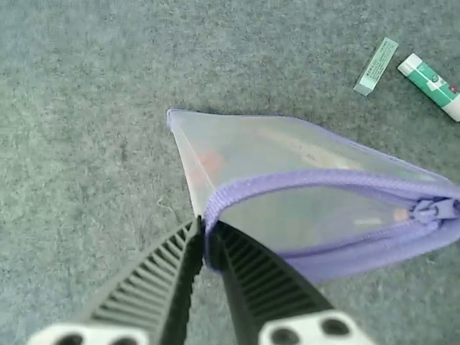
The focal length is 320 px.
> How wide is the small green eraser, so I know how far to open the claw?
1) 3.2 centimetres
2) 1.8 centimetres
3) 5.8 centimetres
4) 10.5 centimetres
2) 1.8 centimetres
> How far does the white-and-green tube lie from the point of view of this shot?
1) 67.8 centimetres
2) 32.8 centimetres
2) 32.8 centimetres
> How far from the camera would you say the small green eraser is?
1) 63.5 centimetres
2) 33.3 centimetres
2) 33.3 centimetres
